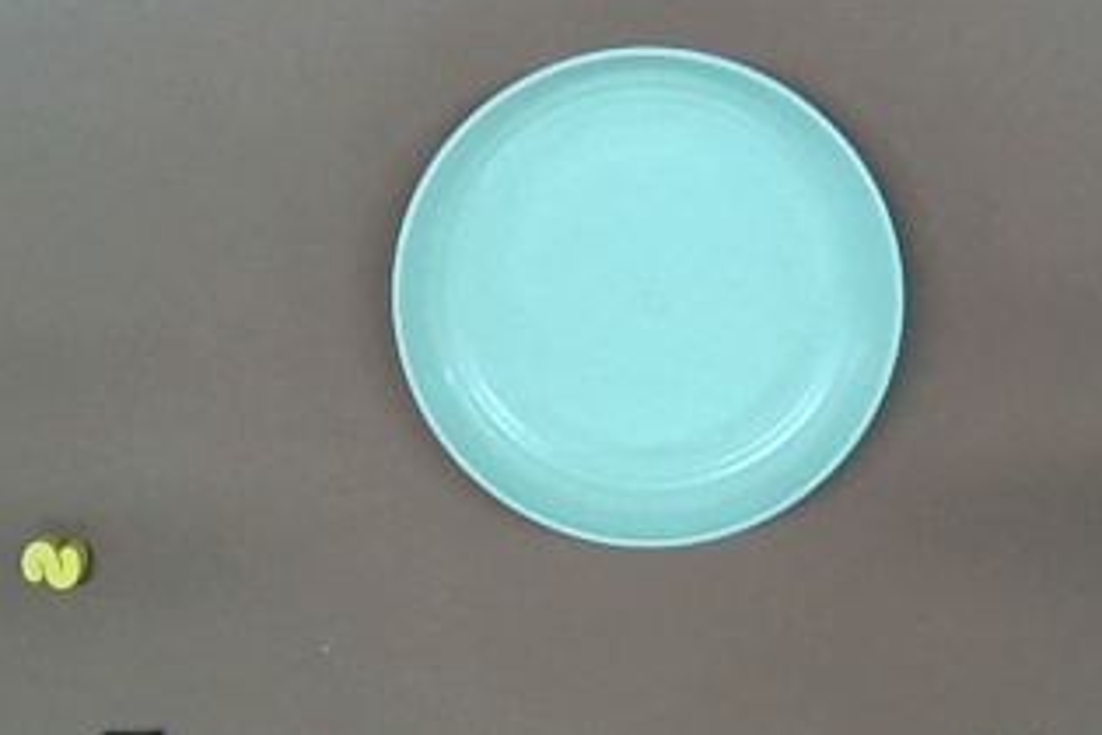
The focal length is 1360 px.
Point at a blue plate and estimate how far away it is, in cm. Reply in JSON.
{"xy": [645, 271], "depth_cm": 54.3}
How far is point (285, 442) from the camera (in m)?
0.568
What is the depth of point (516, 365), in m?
0.551
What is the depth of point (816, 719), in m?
0.585
